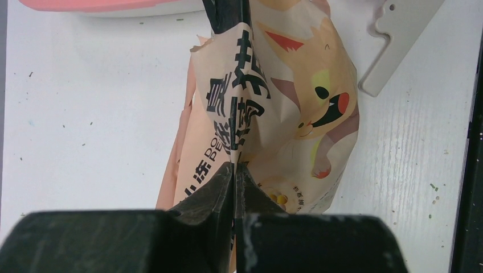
Q: Sideways adjustment for the bag @ column 285, row 114? [millimetres]
A: right: 29 millimeters
Q: If I'm looking through this camera, how far away is the bag @ column 285, row 114? [millimetres]
A: 152 millimeters
